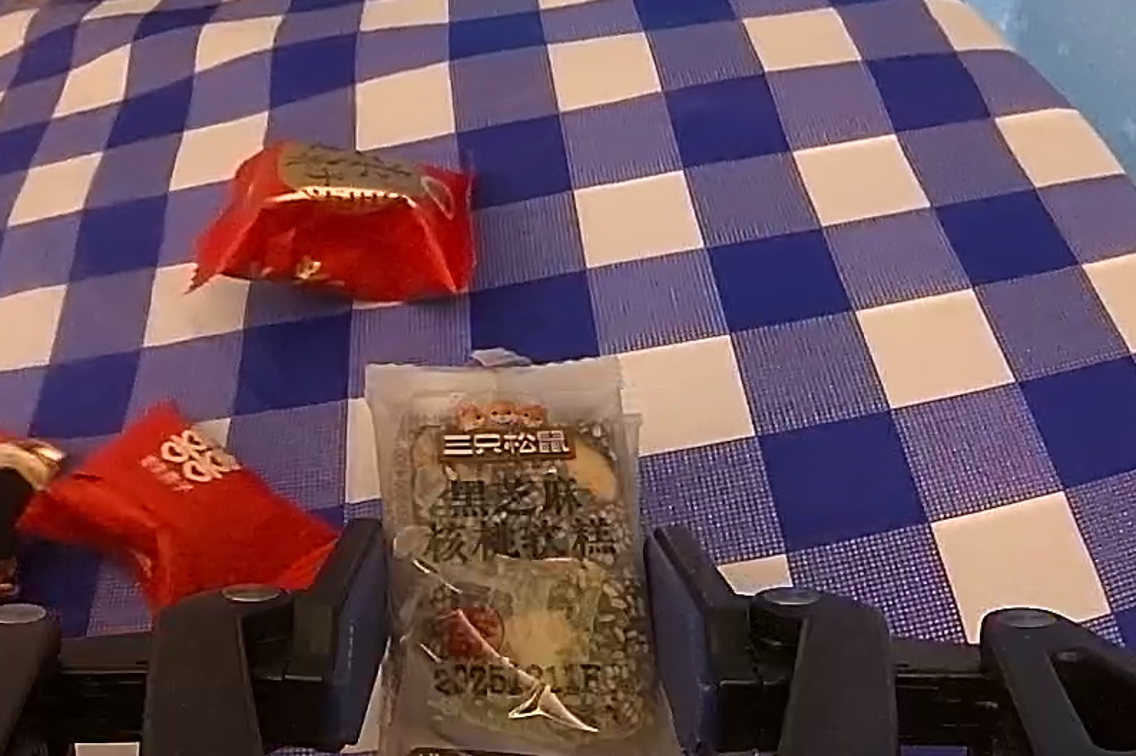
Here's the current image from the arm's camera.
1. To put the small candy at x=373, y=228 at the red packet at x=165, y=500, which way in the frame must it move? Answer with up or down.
down
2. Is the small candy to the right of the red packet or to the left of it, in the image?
right
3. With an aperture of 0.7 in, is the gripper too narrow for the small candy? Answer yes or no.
yes
